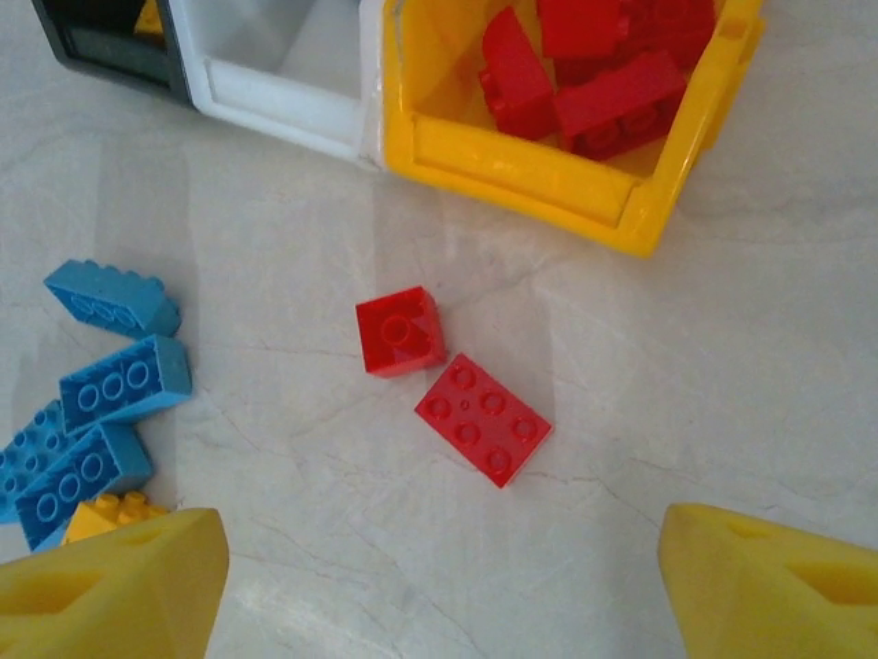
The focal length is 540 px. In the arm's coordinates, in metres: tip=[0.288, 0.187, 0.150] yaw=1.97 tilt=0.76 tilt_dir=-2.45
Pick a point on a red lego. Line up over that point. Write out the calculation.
Red lego: pixel (468, 405)
Spot straight below the gripper: (529, 501)
Error right in the picture ≈ -0.019 m
Error up in the picture ≈ 0.037 m
Picture right, in the arm's axes = (cos(yaw), sin(yaw)) = (cos(1.97), sin(1.97)) = (-0.389, 0.921)
Picture up, in the arm's axes = (-sin(yaw), cos(yaw)) = (-0.921, -0.389)
Move = error right × picture right + error up × picture up = -0.019 × (-0.389, 0.921) + 0.037 × (-0.921, -0.389) = (-0.027, -0.032) m
Goal = tip + move = (0.288, 0.187) + (-0.027, -0.032) = (0.261, 0.155) m
Distance to move = √((-0.027)² + (-0.032)²) = 0.042 m
Lined up already (within 0.02 m)? 0.042 ≥ 0.02, so no
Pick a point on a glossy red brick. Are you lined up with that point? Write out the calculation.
Glossy red brick: pixel (516, 85)
Spot straight below the gripper: (529, 501)
Error right in the picture ≈ 0.009 m (measured parallel to the ground, though from here the point appears left of the landing spot)
Error up in the picture ≈ 0.169 m
Picture right, in the arm's axes = (cos(yaw), sin(yaw)) = (cos(1.97), sin(1.97)) = (-0.389, 0.921)
Picture up, in the arm's axes = (-sin(yaw), cos(yaw)) = (-0.921, -0.389)
Move = error right × picture right + error up × picture up = 0.009 × (-0.389, 0.921) + 0.169 × (-0.921, -0.389) = (-0.159, -0.057) m
Goal = tip + move = (0.288, 0.187) + (-0.159, -0.057) = (0.129, 0.130) m
Distance to move = √((-0.159)² + (-0.057)²) = 0.169 m
Lined up (within 0.02 m)? 0.169 ≥ 0.02, so no
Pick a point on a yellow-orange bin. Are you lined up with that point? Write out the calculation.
Yellow-orange bin: pixel (443, 143)
Spot straight below the gripper: (529, 501)
Error right in the picture ≈ -0.021 m
Error up in the picture ≈ 0.141 m
Picture right, in the arm's axes = (cos(yaw), sin(yaw)) = (cos(1.97), sin(1.97)) = (-0.389, 0.921)
Picture up, in the arm's axes = (-sin(yaw), cos(yaw)) = (-0.921, -0.389)
Move = error right × picture right + error up × picture up = -0.021 × (-0.389, 0.921) + 0.141 × (-0.921, -0.389) = (-0.122, -0.074) m
Goal = tip + move = (0.288, 0.187) + (-0.122, -0.074) = (0.166, 0.113) m
Distance to move = √((-0.122)² + (-0.074)²) = 0.143 m
Lined up (within 0.02 m)? 0.143 ≥ 0.02, so no
